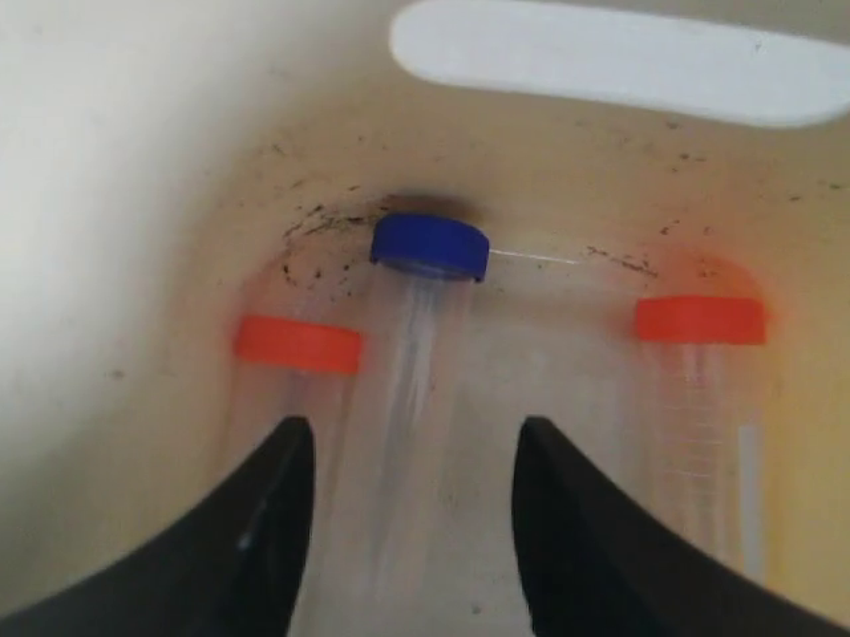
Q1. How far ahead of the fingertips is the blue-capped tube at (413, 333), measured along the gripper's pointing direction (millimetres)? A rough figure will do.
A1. Approx. 81 millimeters

